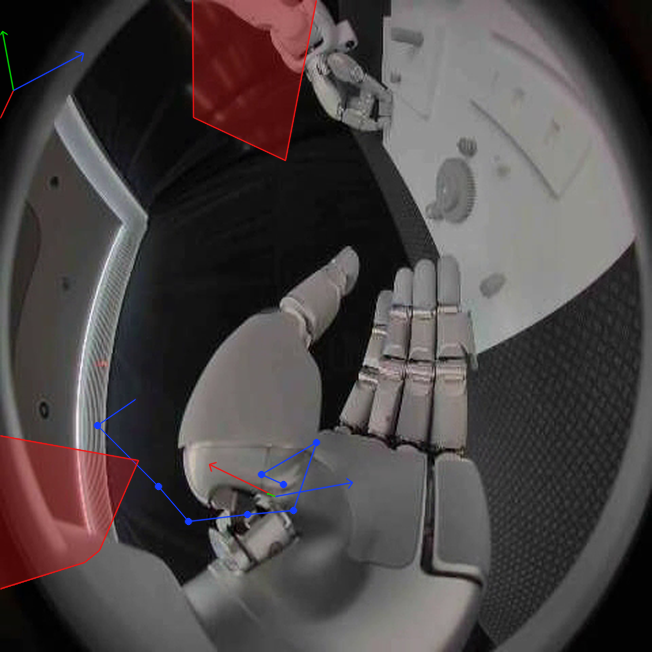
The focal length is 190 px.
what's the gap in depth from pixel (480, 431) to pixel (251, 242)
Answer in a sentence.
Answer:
My estimate is 26.0 in.
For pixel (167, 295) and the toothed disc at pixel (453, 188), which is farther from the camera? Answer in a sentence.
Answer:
Pixel (167, 295) is farther.
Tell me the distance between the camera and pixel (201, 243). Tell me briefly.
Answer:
About 35.6 in.
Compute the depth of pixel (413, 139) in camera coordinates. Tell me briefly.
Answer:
Somewhere near 8.3 in.
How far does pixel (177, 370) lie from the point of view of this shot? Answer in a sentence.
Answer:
That's 25.6 in.
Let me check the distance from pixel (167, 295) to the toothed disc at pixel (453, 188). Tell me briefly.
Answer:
About 48.3 in.
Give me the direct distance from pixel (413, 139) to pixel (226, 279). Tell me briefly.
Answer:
Around 33.3 in.
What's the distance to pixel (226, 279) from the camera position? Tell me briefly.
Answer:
Depth: 30.9 in.
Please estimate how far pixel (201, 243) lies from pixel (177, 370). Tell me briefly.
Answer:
About 24.1 in, straight-line.
